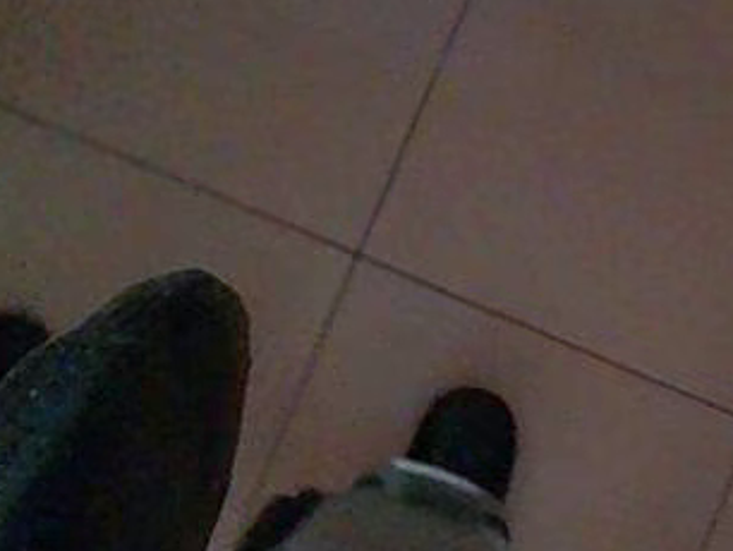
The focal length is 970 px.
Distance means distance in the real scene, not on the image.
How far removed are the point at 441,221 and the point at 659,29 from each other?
0.660 ft

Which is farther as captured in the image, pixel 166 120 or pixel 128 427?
pixel 166 120

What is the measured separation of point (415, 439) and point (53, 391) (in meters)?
0.580

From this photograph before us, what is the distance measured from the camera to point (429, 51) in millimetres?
664

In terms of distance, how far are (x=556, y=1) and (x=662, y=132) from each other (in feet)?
0.384

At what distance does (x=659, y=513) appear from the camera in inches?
24.61

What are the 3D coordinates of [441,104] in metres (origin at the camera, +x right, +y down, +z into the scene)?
(0.053, -0.118, 0.661)

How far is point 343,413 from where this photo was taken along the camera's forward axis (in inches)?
25.86

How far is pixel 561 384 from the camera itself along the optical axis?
0.639 meters

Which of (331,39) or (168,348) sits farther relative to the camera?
(331,39)

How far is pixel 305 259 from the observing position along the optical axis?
2.187ft

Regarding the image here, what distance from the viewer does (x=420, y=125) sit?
2.174 feet

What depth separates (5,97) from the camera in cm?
70.4

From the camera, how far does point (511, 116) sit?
0.654m

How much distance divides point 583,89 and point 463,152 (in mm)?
93

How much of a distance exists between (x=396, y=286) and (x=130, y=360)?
580mm

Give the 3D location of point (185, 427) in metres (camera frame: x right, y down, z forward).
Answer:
(-0.015, 0.013, 0.084)

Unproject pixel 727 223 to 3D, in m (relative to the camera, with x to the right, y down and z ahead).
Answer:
(0.246, -0.036, 0.632)

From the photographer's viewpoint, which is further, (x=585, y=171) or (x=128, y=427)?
(x=585, y=171)

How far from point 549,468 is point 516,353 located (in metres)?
0.081

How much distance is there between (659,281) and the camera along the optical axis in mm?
636
